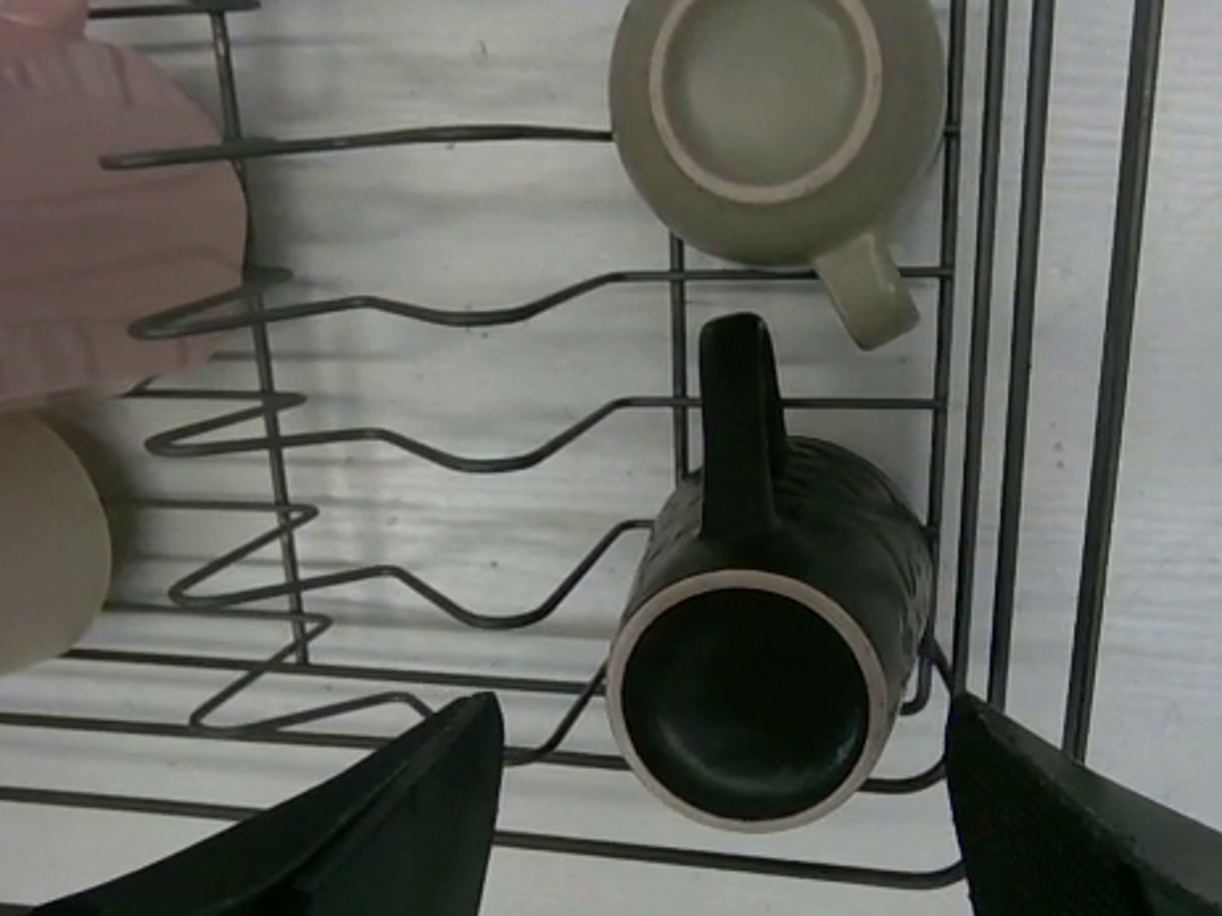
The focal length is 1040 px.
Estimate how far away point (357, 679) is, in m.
0.313
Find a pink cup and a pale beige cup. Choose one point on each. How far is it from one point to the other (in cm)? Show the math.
Pink cup: at (14, 254), depth ~ 19.2 cm
Pale beige cup: at (777, 56), depth ~ 17.5 cm
Gap in the image plane ~ 14.5 cm
Depth gap = 19.2 - 17.5 = 1.7 cm
Total distance = sqrt(gap in the image plane**2 + depth gap**2) = sqrt(14.5**2 + 1.7**2) = 14.6 cm
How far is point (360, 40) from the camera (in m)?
0.262
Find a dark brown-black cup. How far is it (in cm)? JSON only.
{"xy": [766, 648], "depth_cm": 17.8}
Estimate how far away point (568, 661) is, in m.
0.300
